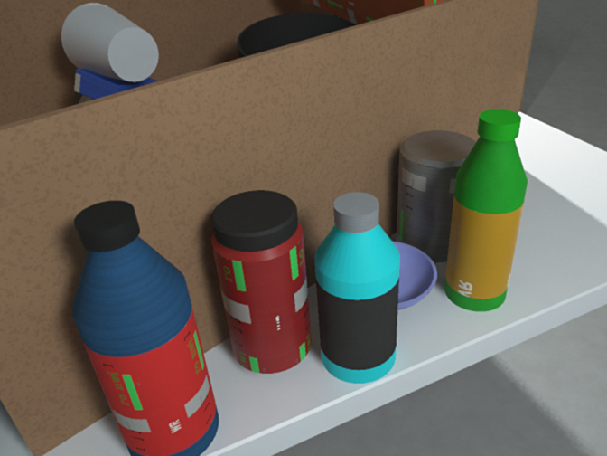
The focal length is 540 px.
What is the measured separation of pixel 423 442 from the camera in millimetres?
1169

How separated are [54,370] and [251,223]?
0.158 m

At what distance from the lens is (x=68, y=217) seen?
321mm

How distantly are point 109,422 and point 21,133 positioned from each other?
216 mm

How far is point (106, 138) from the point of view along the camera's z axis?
1.041 feet

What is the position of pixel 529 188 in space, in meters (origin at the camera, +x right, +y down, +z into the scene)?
(0.268, -0.047, 0.622)

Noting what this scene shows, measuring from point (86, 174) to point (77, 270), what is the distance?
0.062 m

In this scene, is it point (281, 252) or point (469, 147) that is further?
point (469, 147)

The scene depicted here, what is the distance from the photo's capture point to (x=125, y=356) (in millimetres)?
298

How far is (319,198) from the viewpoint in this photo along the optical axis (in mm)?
462

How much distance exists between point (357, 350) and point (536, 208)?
31.9 centimetres

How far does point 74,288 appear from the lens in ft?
1.120

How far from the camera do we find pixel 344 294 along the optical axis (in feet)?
1.171

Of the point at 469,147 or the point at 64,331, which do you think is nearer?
the point at 64,331

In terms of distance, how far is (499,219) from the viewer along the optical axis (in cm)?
40.4

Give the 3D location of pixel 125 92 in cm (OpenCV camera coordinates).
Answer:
(-10.3, -7.9, 31.8)

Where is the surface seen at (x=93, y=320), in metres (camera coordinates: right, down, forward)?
(-0.111, 0.049, 0.291)

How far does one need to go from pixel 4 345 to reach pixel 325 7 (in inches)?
21.93

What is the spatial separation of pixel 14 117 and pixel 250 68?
41.7cm

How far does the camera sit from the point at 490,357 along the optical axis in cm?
135.2
